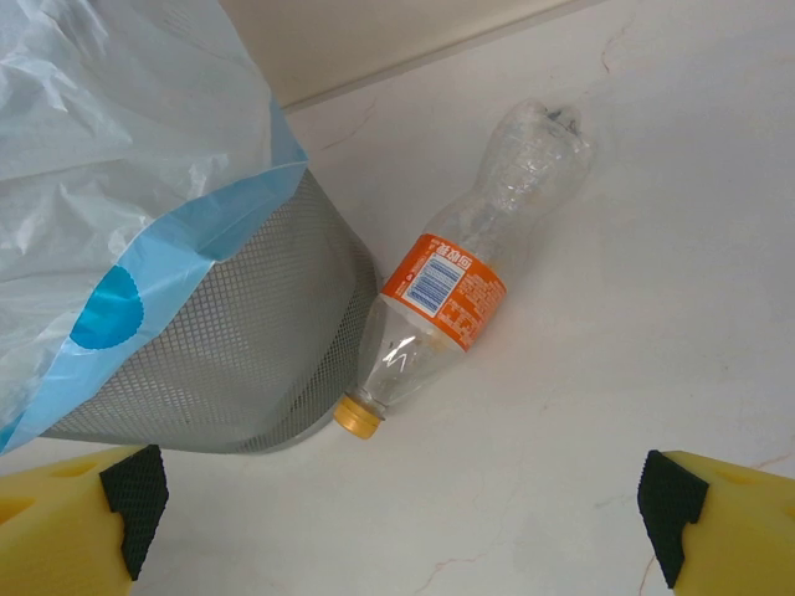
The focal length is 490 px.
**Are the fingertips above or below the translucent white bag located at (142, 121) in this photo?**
below

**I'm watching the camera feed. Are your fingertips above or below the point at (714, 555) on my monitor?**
above

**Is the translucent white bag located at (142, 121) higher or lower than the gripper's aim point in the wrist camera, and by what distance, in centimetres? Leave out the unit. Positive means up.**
5.4

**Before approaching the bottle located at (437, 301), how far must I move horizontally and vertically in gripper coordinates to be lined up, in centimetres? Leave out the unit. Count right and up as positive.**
(2.2, -6.2)

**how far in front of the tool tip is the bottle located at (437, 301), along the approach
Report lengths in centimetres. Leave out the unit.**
19.4

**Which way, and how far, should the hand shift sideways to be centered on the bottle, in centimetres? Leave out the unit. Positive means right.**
2.2

